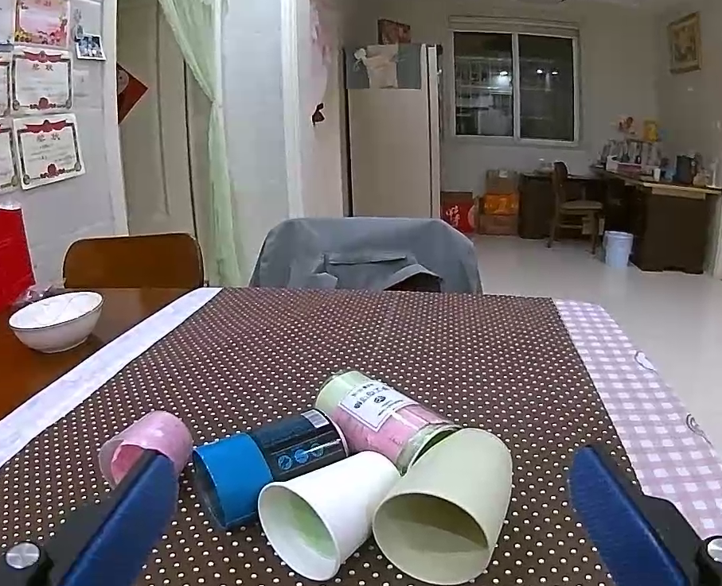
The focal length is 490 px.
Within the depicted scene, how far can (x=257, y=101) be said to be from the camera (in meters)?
2.356

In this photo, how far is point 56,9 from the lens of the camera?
3.692 feet

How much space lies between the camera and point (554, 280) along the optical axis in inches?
128.16

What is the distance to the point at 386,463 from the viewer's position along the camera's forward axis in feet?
1.107

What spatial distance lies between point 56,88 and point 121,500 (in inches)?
62.65

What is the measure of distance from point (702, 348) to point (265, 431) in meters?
2.542

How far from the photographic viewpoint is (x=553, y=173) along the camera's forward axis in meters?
4.183

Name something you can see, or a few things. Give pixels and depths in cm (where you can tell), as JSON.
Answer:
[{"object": "green cup", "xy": [446, 514]}, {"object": "blue tube", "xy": [267, 463], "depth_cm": 33.3}, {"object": "white cup", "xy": [327, 522], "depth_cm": 27.6}, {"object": "pink-labelled tube", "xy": [383, 415], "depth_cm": 37.7}]

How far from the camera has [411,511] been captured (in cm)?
31.9

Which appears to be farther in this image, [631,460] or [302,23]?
[302,23]

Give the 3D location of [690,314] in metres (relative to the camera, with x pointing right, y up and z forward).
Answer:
(2.035, -0.113, 2.553)

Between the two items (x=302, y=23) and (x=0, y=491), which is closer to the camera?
(x=0, y=491)

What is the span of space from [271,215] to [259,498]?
2327 mm

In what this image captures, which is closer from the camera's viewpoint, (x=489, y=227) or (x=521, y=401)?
(x=521, y=401)

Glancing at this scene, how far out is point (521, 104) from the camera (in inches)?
181.87

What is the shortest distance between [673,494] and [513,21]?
516.5 cm

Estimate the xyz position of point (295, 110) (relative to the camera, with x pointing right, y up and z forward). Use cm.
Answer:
(-33.5, 93.7, 238.5)

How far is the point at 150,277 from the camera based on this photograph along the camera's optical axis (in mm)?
1088
